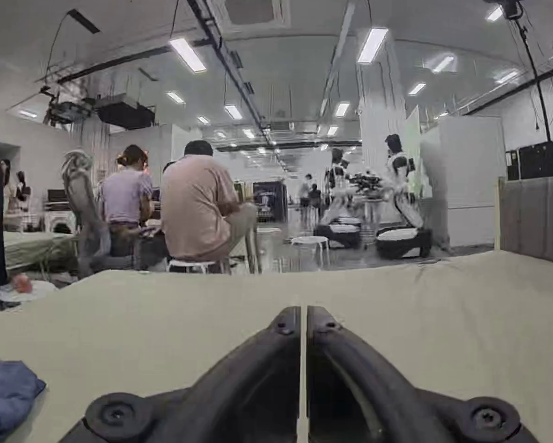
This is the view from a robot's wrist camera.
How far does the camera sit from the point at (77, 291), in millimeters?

798 mm.

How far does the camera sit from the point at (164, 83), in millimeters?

6508 mm.

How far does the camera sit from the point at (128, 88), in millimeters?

5926 mm.

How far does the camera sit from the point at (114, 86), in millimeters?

5732 mm.

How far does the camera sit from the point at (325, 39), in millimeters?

5180 mm.

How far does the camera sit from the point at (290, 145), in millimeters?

7677 mm.

